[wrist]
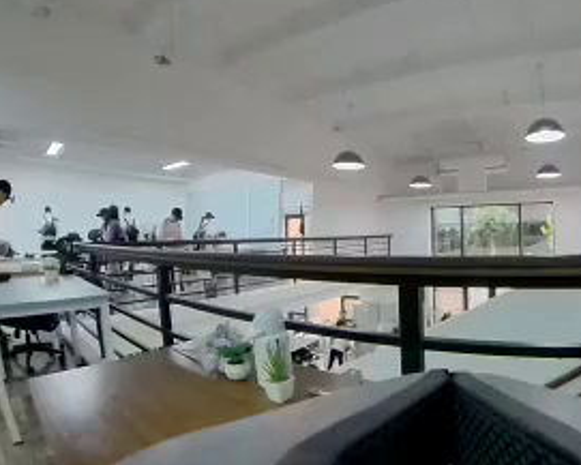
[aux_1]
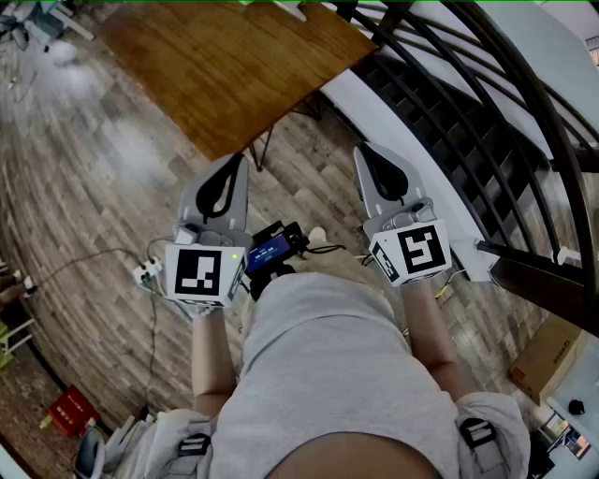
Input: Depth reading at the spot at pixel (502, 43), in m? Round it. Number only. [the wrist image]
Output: 2.8
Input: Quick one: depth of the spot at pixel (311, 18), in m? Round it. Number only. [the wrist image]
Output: 3.4
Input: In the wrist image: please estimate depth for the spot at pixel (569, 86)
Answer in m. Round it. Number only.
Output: 2.9
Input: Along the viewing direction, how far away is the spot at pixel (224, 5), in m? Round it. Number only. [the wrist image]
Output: 3.3
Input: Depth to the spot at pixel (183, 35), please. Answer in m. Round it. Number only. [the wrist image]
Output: 3.8
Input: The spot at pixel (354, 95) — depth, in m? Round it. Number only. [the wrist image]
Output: 4.5
